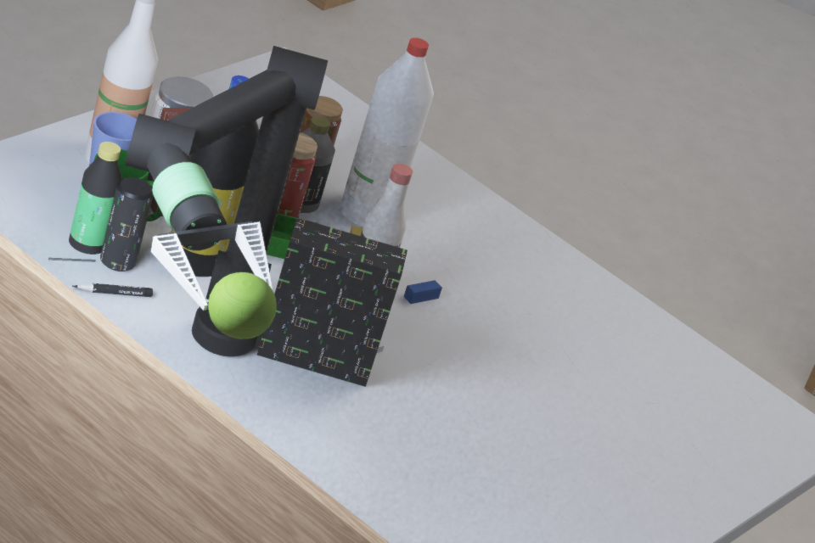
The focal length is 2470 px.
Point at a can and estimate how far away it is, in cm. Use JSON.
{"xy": [126, 224], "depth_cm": 349.6}
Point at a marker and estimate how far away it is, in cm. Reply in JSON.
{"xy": [117, 289], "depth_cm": 349.1}
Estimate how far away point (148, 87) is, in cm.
368.8
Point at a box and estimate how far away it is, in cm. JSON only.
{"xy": [333, 301], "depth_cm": 340.5}
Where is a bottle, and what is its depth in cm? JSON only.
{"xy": [96, 200], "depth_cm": 350.9}
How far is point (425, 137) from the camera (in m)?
5.473
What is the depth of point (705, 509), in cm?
345.2
